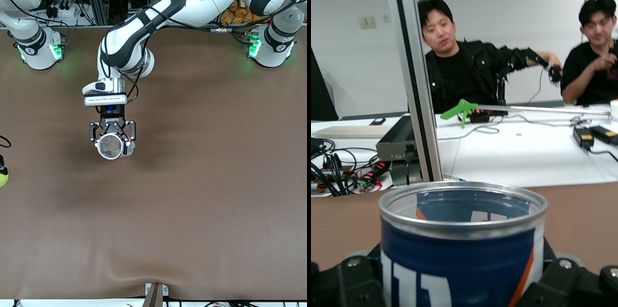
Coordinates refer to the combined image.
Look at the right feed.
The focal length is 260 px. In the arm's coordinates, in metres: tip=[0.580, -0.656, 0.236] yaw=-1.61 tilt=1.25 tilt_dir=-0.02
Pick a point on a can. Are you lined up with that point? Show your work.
Can: pixel (463, 251)
Where the gripper would land if lowered vertically: (468, 247)
Error right in the image ~ 0.006 m
Error up in the image ~ -0.058 m
Image right, in the arm's axes = (cos(yaw), sin(yaw)) = (cos(-1.61), sin(-1.61)) = (-0.039, -0.999)
Image up, in the arm's axes = (-sin(yaw), cos(yaw)) = (0.999, -0.039)
Move = error right * image right + error up * image up = 0.006 * (-0.039, -0.999) + (-0.058) * (0.999, -0.039) = (-0.058, -0.004) m
Target = tip + move = (0.580, -0.656) + (-0.058, -0.004) = (0.522, -0.660) m
Length of the move = sqrt((-0.058)**2 + (-0.004)**2) = 0.058 m
Lined up (within 0.02 m)? 0.058 >= 0.02, so no
